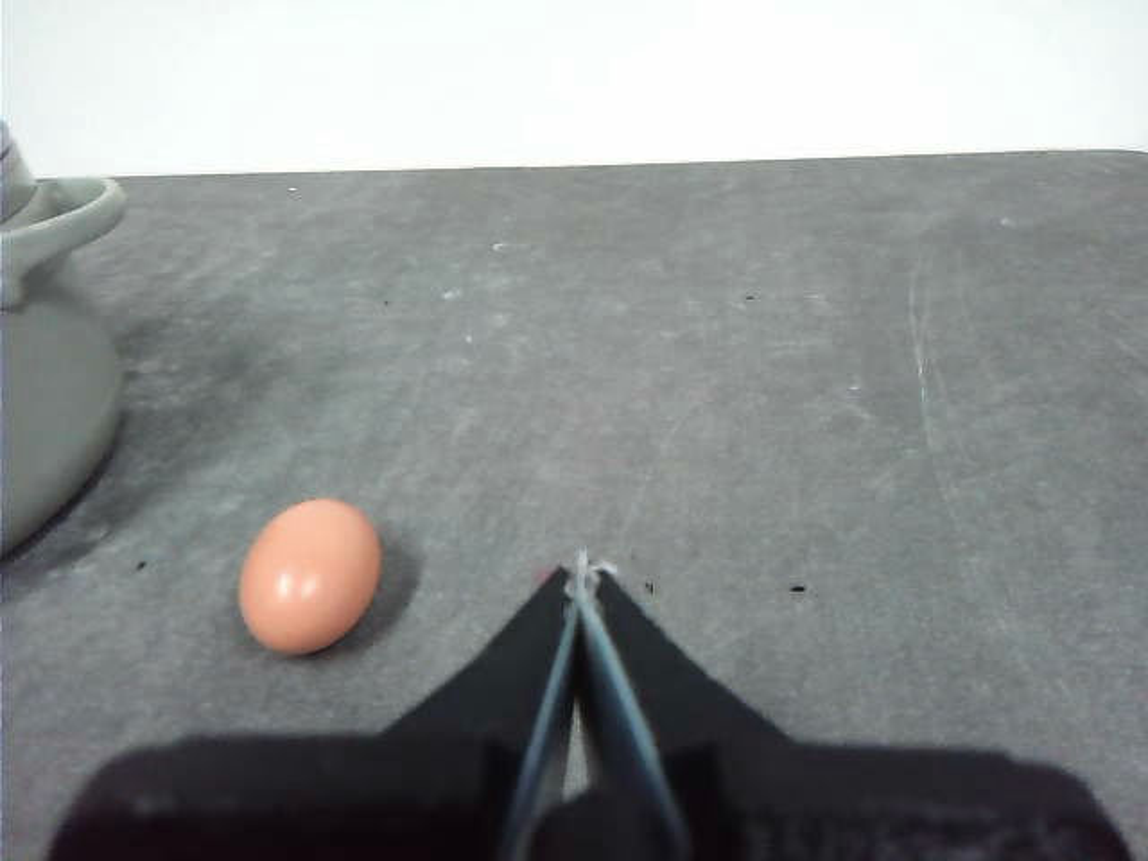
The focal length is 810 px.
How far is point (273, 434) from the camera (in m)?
0.386
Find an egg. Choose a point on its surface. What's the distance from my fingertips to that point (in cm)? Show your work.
Where the fingertips would meet: pixel (587, 583), depth ≈ 13.4 cm
Egg: pixel (309, 576), depth ≈ 25.9 cm
Forward = object depth − fingertip depth = 25.9 − 13.4 = 12.5 cm
Right of the fingertips ≈ -8.9 cm
Down from the fingertips ≈ 2.2 cm
Distance = √(forward² + right² + down²) = √(12.5² + (-8.9)² + 2.2²) = 15.5 cm
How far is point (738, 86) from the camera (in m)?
0.674
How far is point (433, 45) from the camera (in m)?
0.675
